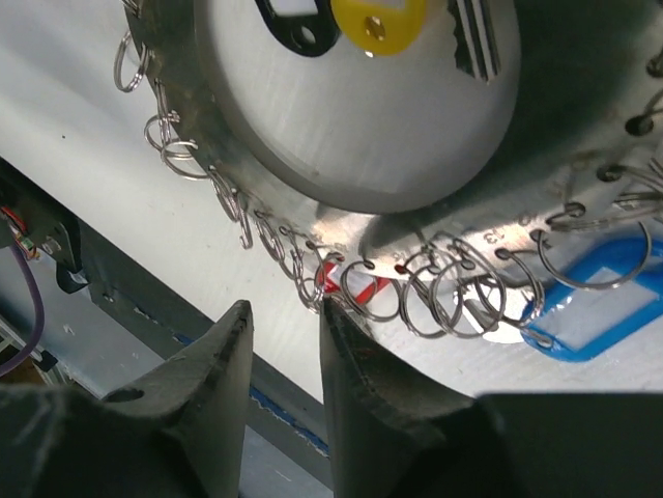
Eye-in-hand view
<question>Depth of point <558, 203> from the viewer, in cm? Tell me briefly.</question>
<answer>The camera sees point <558, 203> at a depth of 11.0 centimeters.</answer>
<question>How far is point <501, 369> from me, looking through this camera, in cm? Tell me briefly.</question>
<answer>Point <501, 369> appears at a camera distance of 16.0 centimeters.</answer>
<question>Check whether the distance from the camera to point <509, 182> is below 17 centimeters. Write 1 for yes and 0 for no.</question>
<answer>1</answer>
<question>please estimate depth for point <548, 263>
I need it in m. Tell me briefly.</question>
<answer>The camera sees point <548, 263> at a depth of 0.119 meters.</answer>
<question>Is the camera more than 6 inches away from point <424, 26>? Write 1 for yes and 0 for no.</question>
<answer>0</answer>
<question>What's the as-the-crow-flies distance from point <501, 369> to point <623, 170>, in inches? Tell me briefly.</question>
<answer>Point <501, 369> and point <623, 170> sit about 3.3 inches from each other.</answer>
